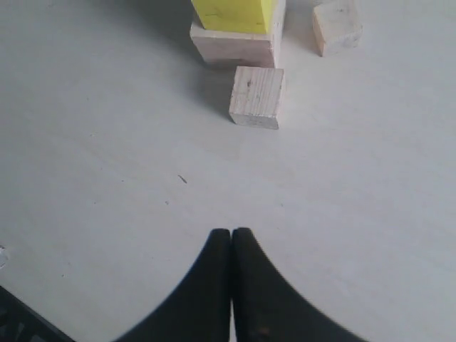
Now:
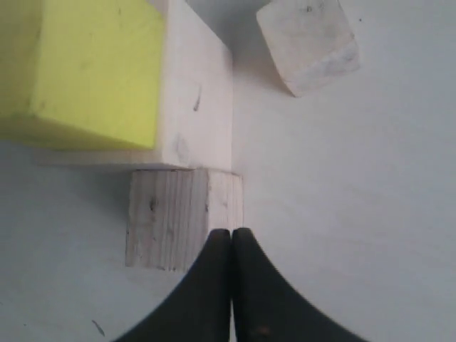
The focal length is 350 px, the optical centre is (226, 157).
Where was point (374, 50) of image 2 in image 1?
[363, 40]
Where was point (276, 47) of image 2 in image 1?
[324, 23]
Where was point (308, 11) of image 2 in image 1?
[341, 11]
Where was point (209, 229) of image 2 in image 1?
[279, 99]
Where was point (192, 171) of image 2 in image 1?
[274, 68]
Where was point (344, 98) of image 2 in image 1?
[344, 60]
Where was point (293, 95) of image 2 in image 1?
[321, 55]
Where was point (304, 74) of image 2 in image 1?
[334, 40]
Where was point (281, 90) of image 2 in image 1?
[313, 49]
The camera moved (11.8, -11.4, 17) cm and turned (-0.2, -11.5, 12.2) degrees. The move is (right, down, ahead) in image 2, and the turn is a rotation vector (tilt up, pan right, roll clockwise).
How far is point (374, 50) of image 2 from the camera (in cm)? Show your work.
Same point in image 1: (363, 40)
Lens distortion: small
Without the rotation = (363, 40) rotated by (0.2, 11.5, -12.2) degrees = (419, -10)
Parallax in y = -10 - 50 = -60 px
Pixels from centre = -10 - 157 = -167 px
Depth = (focal length · move down - pixels from centre · move ahead) / parallax = (350 · (-11.4) - (-167) · 17) / (-60) = (-3990 - (-2839)) / (-60) = -1151 / (-60) = 19.2 cm
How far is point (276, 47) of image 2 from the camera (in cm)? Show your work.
Same point in image 1: (324, 23)
Lens distortion: small
Without the rotation = (324, 23) rotated by (0.2, 11.5, -12.2) degrees = (371, -15)
Parallax in x = 371 - 276 = 95 px
Pixels from centre = 371 - 226 = 145 px
Depth = (focal length · move right - pixels from centre · move ahead) / parallax = (350 · 11.8 - 145 · 17) / 95 = (4130 - 2465) / 95 = 1665 / 95 = 17.5 cm
